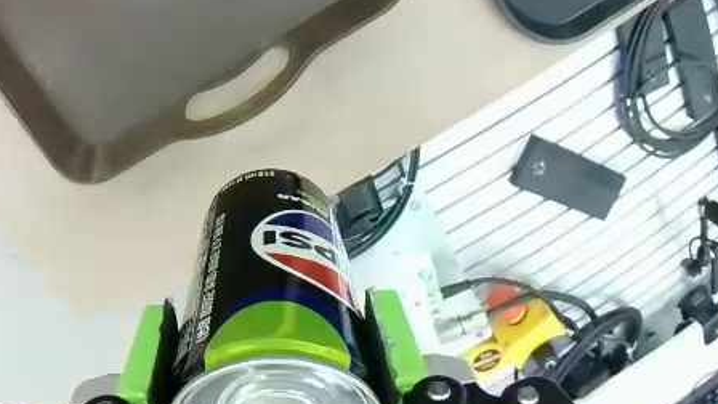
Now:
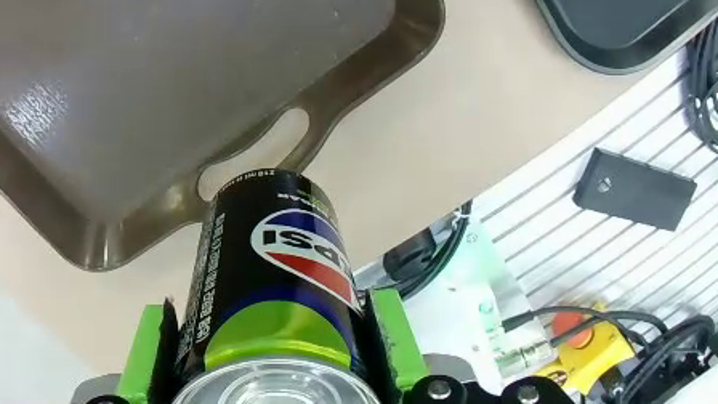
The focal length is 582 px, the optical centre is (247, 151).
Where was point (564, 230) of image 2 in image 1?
[502, 208]
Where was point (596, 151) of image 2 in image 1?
[533, 137]
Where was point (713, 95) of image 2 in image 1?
[643, 96]
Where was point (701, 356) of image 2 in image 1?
[629, 349]
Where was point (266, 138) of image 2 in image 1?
[249, 72]
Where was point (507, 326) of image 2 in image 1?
[445, 292]
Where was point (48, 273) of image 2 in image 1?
[32, 193]
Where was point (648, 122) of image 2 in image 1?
[582, 116]
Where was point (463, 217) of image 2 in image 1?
[408, 184]
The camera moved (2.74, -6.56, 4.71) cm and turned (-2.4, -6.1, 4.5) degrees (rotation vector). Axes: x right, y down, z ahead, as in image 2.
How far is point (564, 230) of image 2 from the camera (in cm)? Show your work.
Match in image 1: (502, 208)
Lens distortion: too large to triangulate
Depth ≈ 53.6 cm
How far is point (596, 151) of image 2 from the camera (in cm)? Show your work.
Match in image 1: (533, 137)
Lens distortion: too large to triangulate
Depth ≈ 49.7 cm
